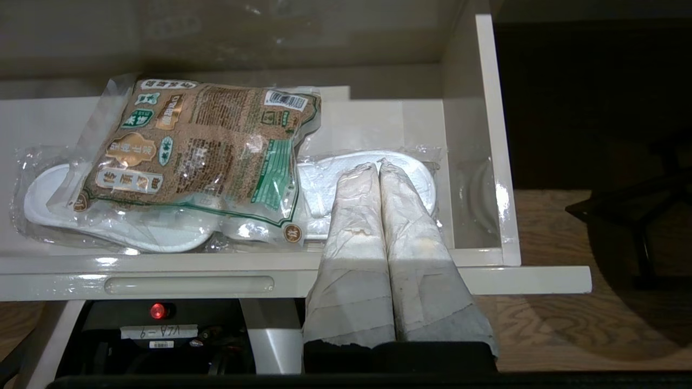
camera depth of the brown-and-green packet at (200, 156): 0.422 m
the spot at (216, 363)–the brown-and-green packet at (200, 156) distance: 0.363 m
lens-to-open cabinet drawer at (478, 161) distance: 0.351 m
the spot at (406, 112) camera depth: 0.488 m
